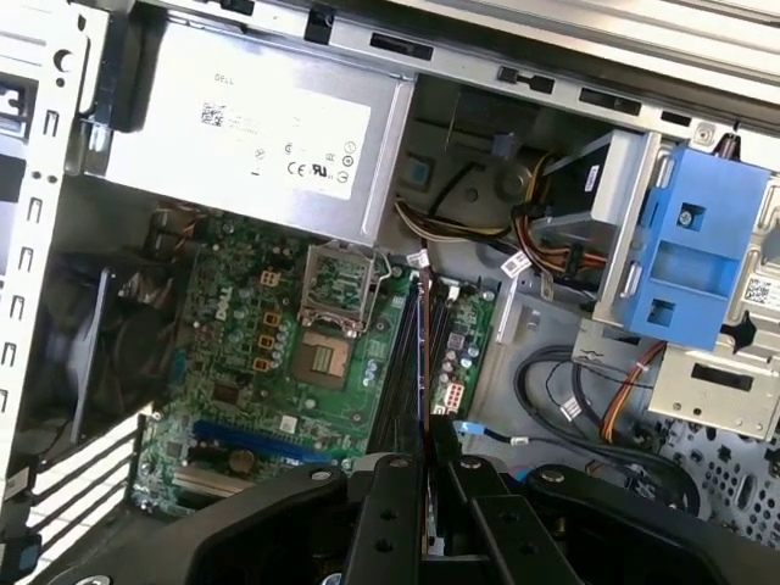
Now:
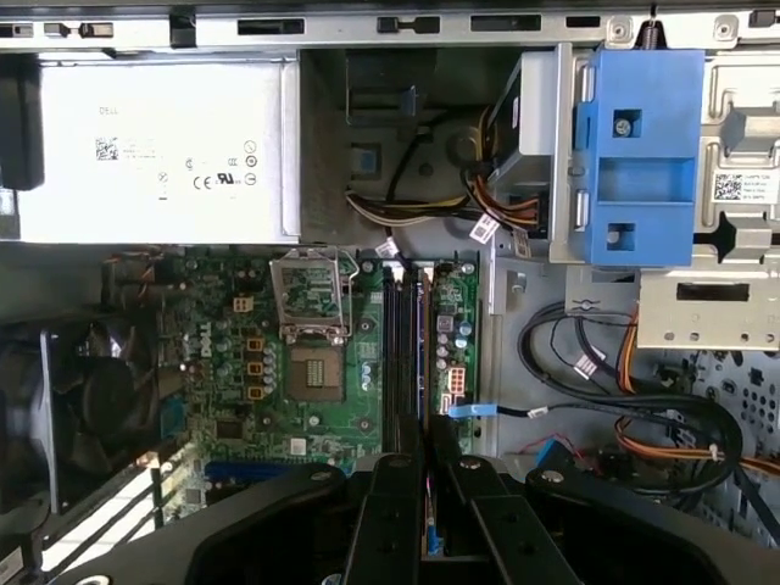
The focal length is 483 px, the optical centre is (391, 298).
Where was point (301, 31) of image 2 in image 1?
[428, 58]
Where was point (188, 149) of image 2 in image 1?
[290, 134]
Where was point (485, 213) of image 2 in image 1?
[521, 251]
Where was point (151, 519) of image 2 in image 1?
[128, 464]
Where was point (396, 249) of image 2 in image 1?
[427, 261]
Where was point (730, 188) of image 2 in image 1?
[759, 292]
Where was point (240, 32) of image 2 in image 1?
[372, 43]
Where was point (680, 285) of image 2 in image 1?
[696, 365]
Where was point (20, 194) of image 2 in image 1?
[116, 134]
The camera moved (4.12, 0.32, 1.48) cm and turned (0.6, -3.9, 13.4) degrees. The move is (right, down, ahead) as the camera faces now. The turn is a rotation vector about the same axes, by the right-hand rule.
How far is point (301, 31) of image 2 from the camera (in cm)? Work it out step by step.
Match in image 1: (428, 58)
Lens distortion: small
With the camera's turn undone = (428, 58) rotated by (-0.6, 3.9, -13.4) degrees = (405, 58)
Shift in x = 405 − 301 = 104 px
Pixels from centre = 405 − 391 = 14 px
Depth = (focal length × move right − pixels from centre × move ahead) / shift = (483 × 4.12 − 14 × 1.48) / 104 = (1989.96 − 20.72) / 104 = 1969.24 / 104 = 18.9 cm
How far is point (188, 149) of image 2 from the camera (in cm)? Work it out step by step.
Match in image 1: (290, 134)
Lens distortion: small
With the camera's turn undone = (290, 134) rotated by (-0.6, 3.9, -13.4) degrees = (290, 165)
Shift in x = 290 − 188 = 102 px
Pixels from centre = 290 − 391 = -101 px
Depth = (focal length × move right − pixels from centre × move ahead) / shift = (483 × 4.12 − (-101) × 1.48) / 102 = (1989.96 − (-149.48)) / 102 = 2139.44 / 102 = 21.0 cm
